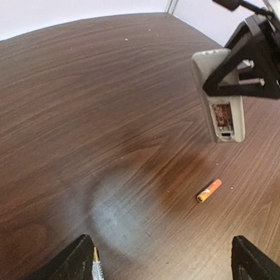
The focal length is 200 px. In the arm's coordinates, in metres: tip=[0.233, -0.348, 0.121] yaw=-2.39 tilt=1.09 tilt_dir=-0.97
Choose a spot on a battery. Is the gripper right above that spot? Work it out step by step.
Battery: at (209, 190)
Going straight down, the gripper lands at: (131, 258)
Offset right in the picture ≈ 0.095 m
Offset up in the picture ≈ 0.088 m
Picture right, in the arm's axes = (cos(yaw), sin(yaw)) = (cos(-2.39), sin(-2.39)) = (-0.731, -0.683)
Picture up, in the arm's axes = (-sin(yaw), cos(yaw)) = (0.683, -0.731)
Move = offset right * picture right + offset up * picture up = 0.095 * (-0.731, -0.683) + 0.088 * (0.683, -0.731) = (-0.009, -0.129) m
New position = tip + move = (0.233, -0.348) + (-0.009, -0.129) = (0.224, -0.477) m
Length of the move = sqrt((-0.009)^2 + (-0.129)^2) = 0.129 m
Lined up (within 0.02 m)? 0.129 >= 0.02, so no
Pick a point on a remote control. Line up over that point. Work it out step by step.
Remote control: at (223, 116)
Going straight down, the gripper lands at: (131, 258)
Offset right in the picture ≈ 0.083 m
Offset up in the picture ≈ 0.148 m
Picture right, in the arm's axes = (cos(yaw), sin(yaw)) = (cos(-2.39), sin(-2.39)) = (-0.731, -0.683)
Picture up, in the arm's axes = (-sin(yaw), cos(yaw)) = (0.683, -0.731)
Move = offset right * picture right + offset up * picture up = 0.083 * (-0.731, -0.683) + 0.148 * (0.683, -0.731) = (0.040, -0.165) m
New position = tip + move = (0.233, -0.348) + (0.040, -0.165) = (0.273, -0.513) m
Length of the move = sqrt(0.040^2 + (-0.165)^2) = 0.170 m
Lined up already (within 0.02 m)? 0.170 >= 0.02, so no
